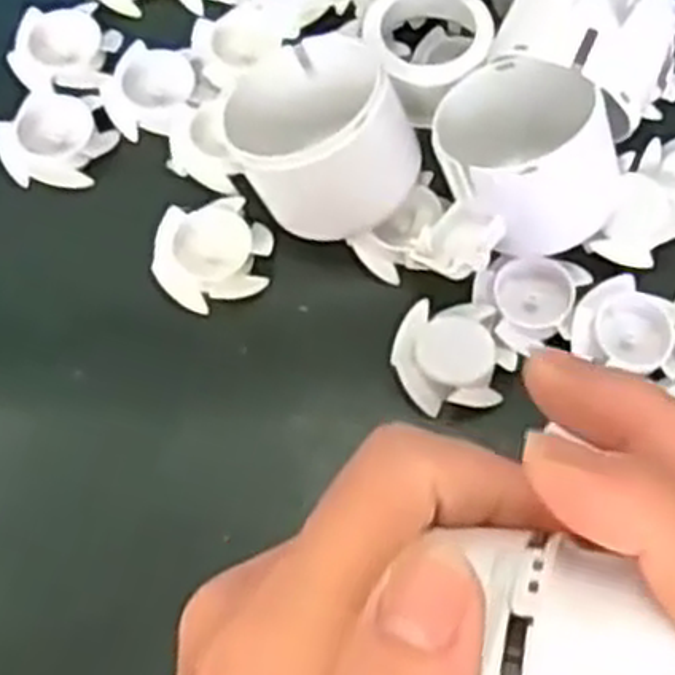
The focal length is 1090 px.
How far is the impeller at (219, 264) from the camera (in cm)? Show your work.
Opposite edges: (152, 252), (272, 251)
True size ≈ 4.3 cm
Size in pixels = √((272 - 152)² + (252 - 251)²) = 120 px
Depth = focal length · true size / size in pixels = 1090 · 4.3 / 120 = 39.1 cm
